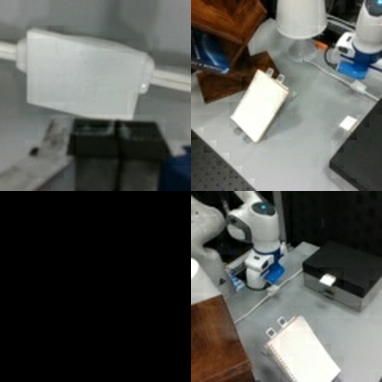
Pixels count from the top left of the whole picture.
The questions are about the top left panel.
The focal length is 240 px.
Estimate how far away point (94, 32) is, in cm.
10.7
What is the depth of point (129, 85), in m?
0.089
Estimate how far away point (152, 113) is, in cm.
12.9
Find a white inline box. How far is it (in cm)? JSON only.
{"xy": [85, 75], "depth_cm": 9.0}
